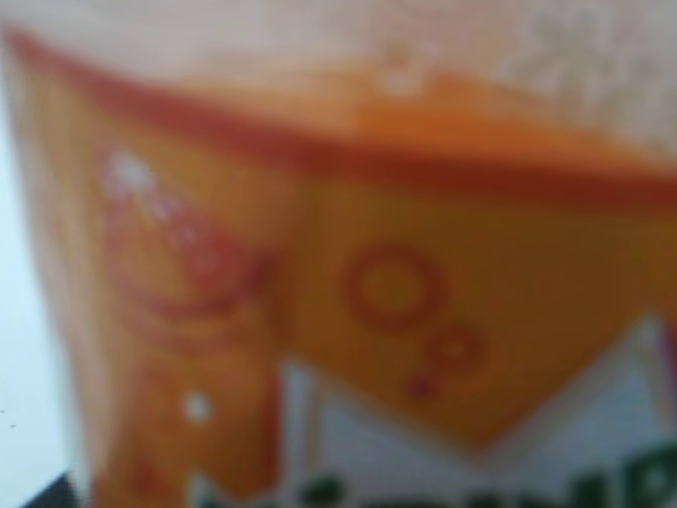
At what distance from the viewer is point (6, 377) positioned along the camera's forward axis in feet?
0.897

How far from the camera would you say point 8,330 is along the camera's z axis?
29.4 cm

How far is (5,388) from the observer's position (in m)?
0.269

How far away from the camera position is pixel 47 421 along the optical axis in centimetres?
25.8
